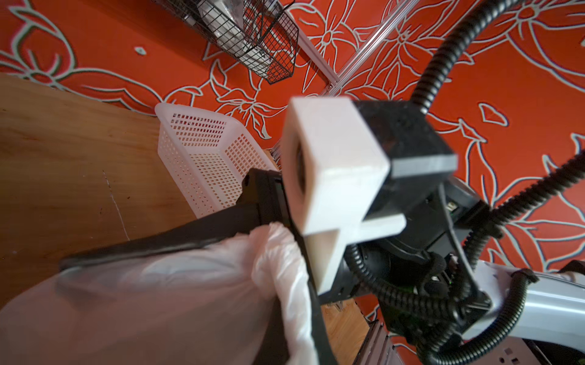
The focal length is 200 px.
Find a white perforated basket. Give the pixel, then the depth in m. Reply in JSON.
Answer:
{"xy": [205, 158], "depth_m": 0.569}

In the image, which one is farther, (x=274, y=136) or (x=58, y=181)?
(x=274, y=136)

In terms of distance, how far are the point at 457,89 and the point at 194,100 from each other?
2.547 ft

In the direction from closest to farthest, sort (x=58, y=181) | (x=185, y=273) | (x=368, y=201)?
1. (x=368, y=201)
2. (x=185, y=273)
3. (x=58, y=181)

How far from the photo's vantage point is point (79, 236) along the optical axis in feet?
0.932

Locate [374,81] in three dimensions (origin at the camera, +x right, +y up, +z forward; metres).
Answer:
(0.287, 0.327, 0.755)

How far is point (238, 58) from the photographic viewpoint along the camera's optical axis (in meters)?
0.407

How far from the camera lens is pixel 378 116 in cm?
6.5

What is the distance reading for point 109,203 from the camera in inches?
13.22

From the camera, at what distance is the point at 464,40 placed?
73 millimetres

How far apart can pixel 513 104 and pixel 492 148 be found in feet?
0.380

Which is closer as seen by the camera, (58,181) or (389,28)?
(58,181)

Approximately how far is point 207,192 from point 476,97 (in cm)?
75.0

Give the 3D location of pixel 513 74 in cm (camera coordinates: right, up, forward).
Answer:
(58.1, 25.7, 54.5)

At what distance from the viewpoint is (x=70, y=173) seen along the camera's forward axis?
1.058 feet

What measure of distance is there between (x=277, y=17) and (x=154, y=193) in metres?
0.472

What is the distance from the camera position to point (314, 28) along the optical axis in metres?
0.611

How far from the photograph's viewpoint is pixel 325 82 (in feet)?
2.699
